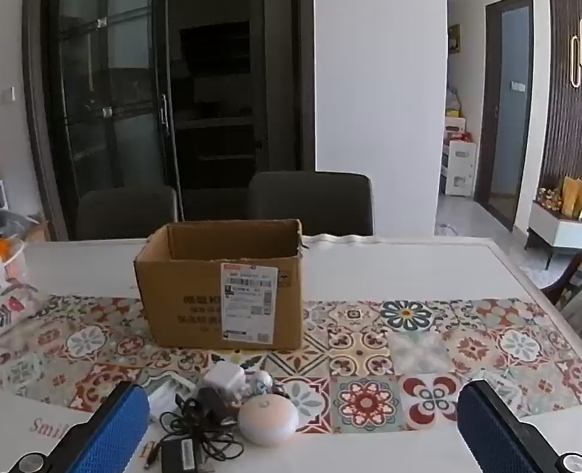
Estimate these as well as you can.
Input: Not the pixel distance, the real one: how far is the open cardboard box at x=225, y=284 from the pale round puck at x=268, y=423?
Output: approximately 0.6 feet
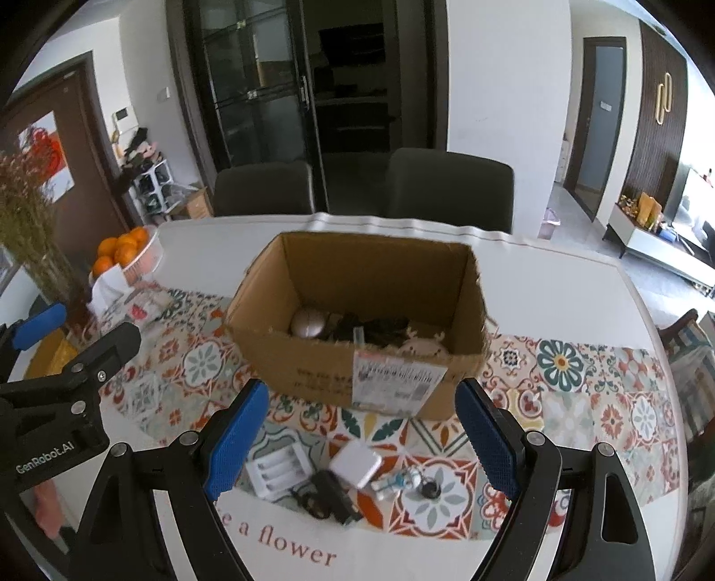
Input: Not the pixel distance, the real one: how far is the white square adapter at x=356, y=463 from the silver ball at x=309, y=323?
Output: approximately 0.6 feet
